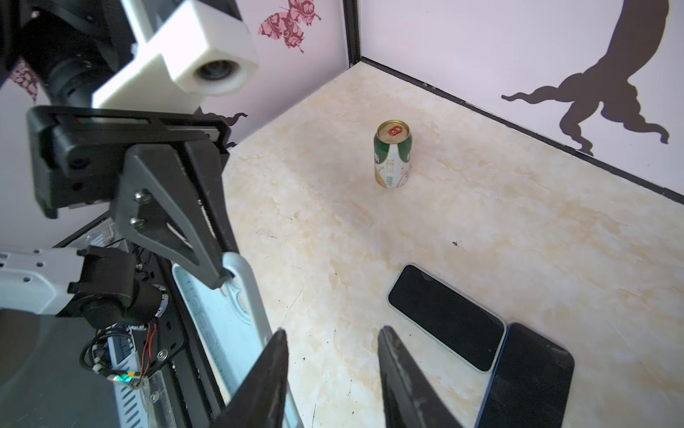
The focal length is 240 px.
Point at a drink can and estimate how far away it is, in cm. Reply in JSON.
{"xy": [393, 153], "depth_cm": 40.0}
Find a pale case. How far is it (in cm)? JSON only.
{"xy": [446, 317], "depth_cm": 34.2}
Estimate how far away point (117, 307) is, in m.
0.332
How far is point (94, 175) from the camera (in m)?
0.134
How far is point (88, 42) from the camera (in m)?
0.162
